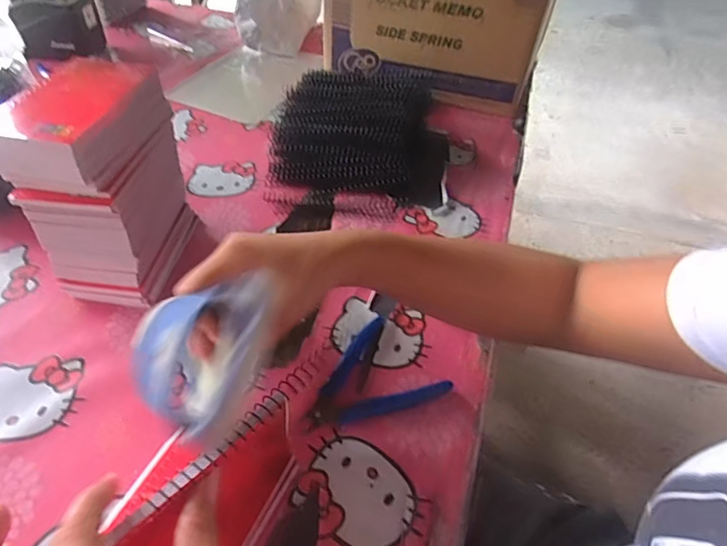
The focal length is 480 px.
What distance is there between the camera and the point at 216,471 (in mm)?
244

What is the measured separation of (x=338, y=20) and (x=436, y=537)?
668mm

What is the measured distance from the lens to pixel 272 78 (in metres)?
0.825

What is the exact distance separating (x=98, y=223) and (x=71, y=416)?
0.498 ft

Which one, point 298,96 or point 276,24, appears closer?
point 298,96

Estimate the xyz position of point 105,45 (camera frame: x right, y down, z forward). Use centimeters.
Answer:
(-47.0, -41.3, 84.1)

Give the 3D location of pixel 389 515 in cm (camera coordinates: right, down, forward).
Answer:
(1.6, 16.2, 32.7)

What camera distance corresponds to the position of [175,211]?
0.481m

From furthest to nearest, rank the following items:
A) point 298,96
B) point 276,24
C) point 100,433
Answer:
point 276,24
point 298,96
point 100,433

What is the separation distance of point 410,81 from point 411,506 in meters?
0.482

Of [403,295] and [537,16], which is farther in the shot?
[537,16]

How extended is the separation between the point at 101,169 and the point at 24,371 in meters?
0.183

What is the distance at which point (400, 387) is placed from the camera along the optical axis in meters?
0.394

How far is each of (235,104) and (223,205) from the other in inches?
13.55

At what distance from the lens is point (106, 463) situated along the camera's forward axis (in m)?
0.340

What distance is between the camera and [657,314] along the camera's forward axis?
31.3 cm

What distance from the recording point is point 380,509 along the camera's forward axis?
329 mm

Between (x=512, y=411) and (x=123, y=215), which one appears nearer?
(x=123, y=215)

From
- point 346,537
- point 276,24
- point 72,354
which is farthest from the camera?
point 276,24

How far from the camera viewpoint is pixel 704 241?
1.857 m

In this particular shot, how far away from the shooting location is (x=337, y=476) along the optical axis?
1.125ft

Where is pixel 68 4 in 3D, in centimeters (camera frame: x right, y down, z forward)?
(-47.4, -42.9, 73.6)

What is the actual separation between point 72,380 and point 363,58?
1.944 feet
